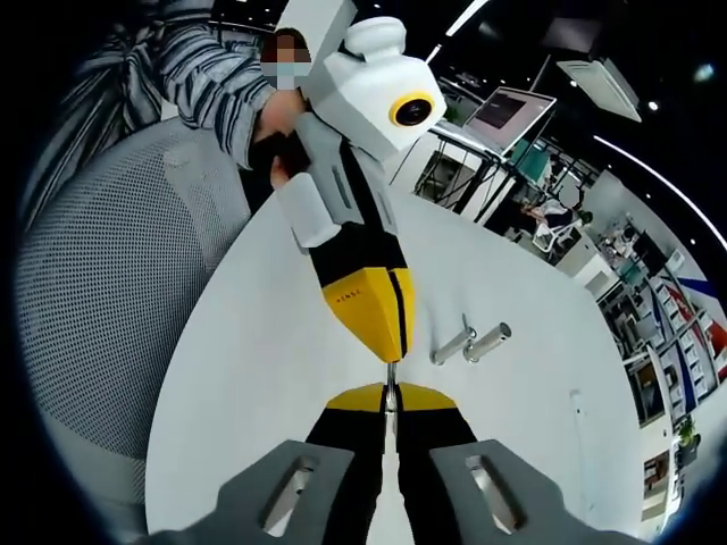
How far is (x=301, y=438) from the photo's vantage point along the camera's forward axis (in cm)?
15.3

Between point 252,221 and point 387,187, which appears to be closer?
point 252,221

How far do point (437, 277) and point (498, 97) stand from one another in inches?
28.26

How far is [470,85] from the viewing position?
122.09 inches

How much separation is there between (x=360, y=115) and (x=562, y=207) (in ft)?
8.415

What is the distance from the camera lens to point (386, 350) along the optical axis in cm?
10.7

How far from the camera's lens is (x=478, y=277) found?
40.4 cm

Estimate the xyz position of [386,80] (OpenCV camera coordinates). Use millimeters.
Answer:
(4, -99, 90)

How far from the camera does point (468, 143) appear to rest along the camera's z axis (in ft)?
1.570

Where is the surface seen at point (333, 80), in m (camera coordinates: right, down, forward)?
(-0.021, -0.096, 0.086)

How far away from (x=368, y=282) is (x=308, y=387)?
139mm

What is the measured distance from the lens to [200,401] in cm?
13.6

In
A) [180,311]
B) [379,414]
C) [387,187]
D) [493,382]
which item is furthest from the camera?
[387,187]

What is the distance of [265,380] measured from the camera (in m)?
0.174

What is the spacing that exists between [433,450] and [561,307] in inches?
25.13

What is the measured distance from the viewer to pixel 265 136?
0.412ft

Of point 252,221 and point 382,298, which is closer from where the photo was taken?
point 382,298
